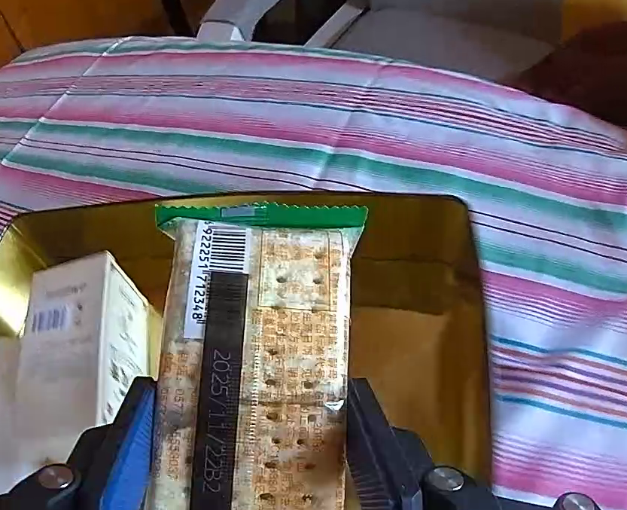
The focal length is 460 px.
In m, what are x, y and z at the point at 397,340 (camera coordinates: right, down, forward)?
(0.042, 0.042, 0.225)

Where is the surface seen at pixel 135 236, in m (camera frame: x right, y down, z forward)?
(-0.103, -0.011, 0.256)

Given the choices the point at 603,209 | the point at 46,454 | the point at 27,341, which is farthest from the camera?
the point at 603,209

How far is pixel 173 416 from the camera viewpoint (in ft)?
0.336

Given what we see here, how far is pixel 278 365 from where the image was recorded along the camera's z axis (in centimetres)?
11.0

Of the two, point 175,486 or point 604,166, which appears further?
point 604,166

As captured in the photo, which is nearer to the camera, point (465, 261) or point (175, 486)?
point (175, 486)

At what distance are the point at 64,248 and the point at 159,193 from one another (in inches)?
3.09

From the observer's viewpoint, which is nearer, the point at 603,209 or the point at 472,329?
the point at 472,329

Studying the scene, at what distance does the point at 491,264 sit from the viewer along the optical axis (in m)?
0.240

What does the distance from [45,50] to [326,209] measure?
608mm

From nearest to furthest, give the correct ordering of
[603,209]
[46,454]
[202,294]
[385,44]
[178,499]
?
[178,499]
[202,294]
[46,454]
[603,209]
[385,44]

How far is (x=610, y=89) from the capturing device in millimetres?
358

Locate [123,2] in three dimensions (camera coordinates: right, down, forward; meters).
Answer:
(-0.397, -0.560, 0.844)

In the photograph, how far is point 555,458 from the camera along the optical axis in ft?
0.571

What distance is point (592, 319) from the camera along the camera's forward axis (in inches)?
8.13

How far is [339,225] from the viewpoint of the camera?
5.18 inches

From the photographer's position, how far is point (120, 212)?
0.243m

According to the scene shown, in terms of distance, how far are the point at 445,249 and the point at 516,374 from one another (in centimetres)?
7.1

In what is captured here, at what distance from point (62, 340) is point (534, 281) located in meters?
0.239

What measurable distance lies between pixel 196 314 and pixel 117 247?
0.574 ft

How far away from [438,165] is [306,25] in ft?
2.613

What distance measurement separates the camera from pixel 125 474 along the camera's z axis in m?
0.078
